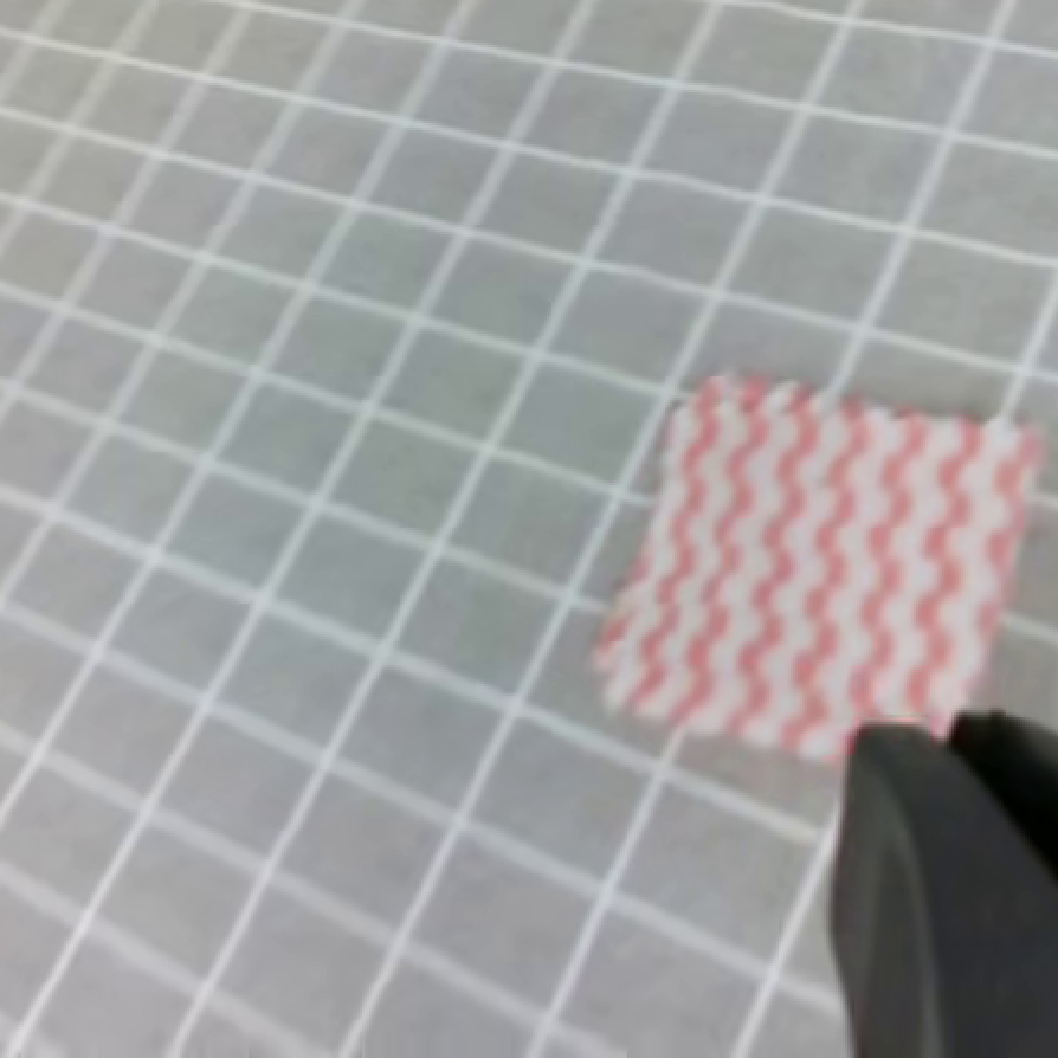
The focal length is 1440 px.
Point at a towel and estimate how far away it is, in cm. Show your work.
Location: (820, 569)
Opposite edges: (646, 535), (1003, 609)
Size in the image = √((1003 − 646)² + (609 − 535)²) = 365 px
Actual size ≈ 9.9 cm
Distance from the camera = focal length × actual size / size in the image = 1440 × 9.9 / 365 = 39.1 cm
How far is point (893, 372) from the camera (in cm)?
43.3
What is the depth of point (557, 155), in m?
0.509
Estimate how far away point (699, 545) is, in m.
0.427
